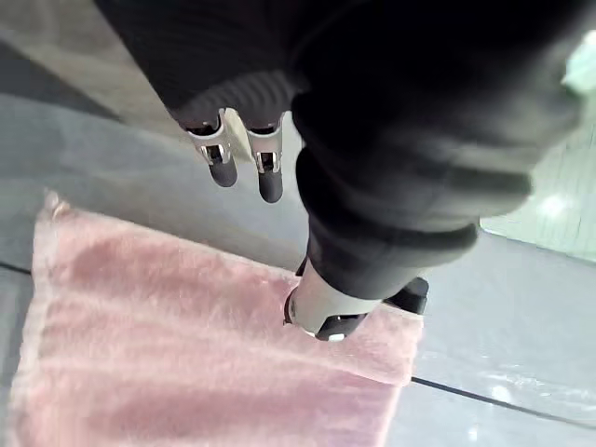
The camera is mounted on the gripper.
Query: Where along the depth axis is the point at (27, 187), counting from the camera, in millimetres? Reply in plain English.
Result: I'd say 325 millimeters.
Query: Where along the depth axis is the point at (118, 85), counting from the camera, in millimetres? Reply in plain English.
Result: I'd say 199 millimeters.
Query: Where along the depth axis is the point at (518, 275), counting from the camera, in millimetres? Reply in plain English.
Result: I'd say 345 millimeters.
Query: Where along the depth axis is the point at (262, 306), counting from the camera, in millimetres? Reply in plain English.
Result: I'd say 276 millimeters.
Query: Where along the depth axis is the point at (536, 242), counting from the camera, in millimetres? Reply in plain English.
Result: I'd say 344 millimeters.
